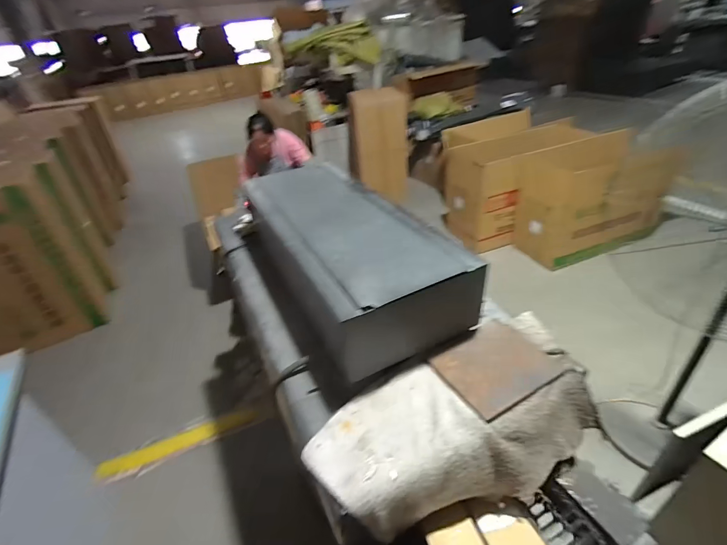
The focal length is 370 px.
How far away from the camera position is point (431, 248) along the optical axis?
0.764 m

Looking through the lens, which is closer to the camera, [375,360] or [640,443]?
[375,360]

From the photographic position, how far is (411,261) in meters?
0.746

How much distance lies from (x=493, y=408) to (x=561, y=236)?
2188 mm

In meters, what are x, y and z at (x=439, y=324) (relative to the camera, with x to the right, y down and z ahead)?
(0.173, 0.119, 0.841)

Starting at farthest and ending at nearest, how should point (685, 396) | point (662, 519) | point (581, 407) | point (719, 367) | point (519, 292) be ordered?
1. point (519, 292)
2. point (685, 396)
3. point (719, 367)
4. point (662, 519)
5. point (581, 407)

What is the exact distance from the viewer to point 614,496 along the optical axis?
30.87 inches

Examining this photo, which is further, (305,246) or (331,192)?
(331,192)

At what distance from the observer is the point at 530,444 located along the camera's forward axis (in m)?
0.640

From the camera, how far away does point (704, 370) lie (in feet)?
4.356

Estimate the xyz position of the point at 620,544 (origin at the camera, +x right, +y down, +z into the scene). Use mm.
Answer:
(503, 534, 728)

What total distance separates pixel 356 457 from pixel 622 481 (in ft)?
4.639

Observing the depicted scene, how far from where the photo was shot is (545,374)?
2.296 ft

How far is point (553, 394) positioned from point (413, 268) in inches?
13.48

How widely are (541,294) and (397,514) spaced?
2.212 meters

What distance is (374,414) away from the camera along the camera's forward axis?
66.6 cm

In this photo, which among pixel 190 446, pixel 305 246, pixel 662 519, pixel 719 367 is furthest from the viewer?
pixel 190 446

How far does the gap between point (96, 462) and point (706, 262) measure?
8.640 feet

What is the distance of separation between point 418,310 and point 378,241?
18.1 cm

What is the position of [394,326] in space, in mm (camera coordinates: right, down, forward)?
(67, 114, 785)

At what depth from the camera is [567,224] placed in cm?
242.4

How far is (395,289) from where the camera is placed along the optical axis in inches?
26.41

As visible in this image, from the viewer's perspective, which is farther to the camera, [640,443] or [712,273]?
[640,443]
